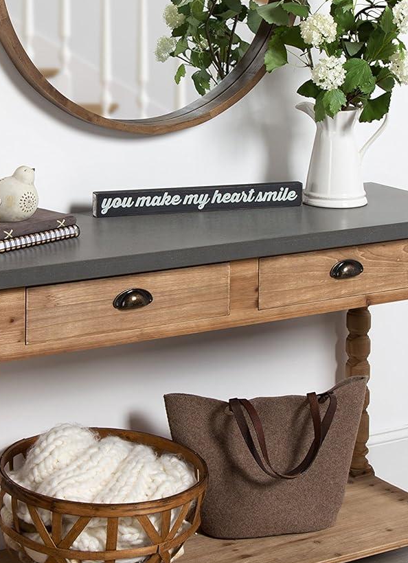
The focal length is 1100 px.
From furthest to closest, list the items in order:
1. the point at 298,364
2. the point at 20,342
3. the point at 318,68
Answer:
the point at 298,364, the point at 318,68, the point at 20,342

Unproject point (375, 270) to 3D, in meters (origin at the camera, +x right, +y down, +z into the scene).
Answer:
(0.36, -0.02, 2.33)

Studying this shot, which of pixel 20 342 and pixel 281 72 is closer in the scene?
pixel 20 342

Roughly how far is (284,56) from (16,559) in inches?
48.1

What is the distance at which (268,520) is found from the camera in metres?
2.48

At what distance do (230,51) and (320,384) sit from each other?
0.89 metres

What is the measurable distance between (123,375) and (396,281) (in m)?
0.66

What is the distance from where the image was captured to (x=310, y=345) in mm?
2823

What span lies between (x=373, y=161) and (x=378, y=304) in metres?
0.49

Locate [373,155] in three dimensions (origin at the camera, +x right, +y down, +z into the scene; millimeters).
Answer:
(434, -323, 2832)

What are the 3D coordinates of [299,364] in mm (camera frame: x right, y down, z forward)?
(240, 210, 2819)

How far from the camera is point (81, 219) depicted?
2.32m

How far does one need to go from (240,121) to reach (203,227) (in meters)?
0.46

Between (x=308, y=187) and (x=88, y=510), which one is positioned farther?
(x=308, y=187)

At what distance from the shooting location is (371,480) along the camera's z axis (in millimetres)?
2849

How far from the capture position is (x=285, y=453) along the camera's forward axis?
8.15 feet

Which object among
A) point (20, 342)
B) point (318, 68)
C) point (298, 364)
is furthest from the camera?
point (298, 364)

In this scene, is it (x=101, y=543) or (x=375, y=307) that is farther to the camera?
(x=375, y=307)

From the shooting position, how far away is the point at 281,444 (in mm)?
2480

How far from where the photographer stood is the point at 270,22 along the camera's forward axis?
2.38m

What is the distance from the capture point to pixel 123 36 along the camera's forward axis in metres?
2.38

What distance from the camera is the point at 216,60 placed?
2515 mm

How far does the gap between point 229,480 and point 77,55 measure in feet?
3.21
